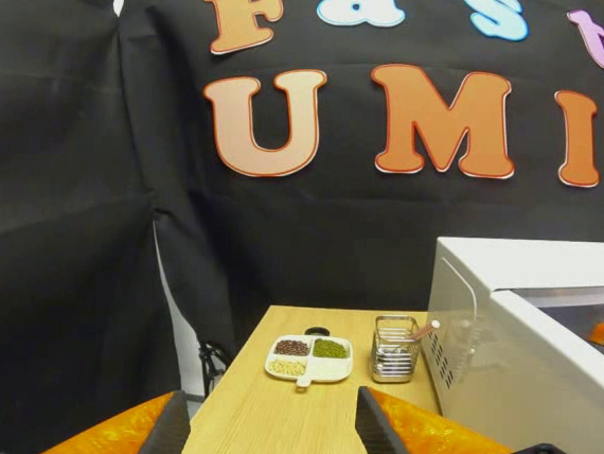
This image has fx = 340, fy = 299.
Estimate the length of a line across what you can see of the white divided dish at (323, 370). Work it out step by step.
Real size ≈ 16.3 cm
Edge pixels: (265, 362), (352, 362)
Size in the image = 352 − 265 = 87 px
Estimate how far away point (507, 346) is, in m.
0.28
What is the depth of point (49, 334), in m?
0.62
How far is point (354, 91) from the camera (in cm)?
73.3
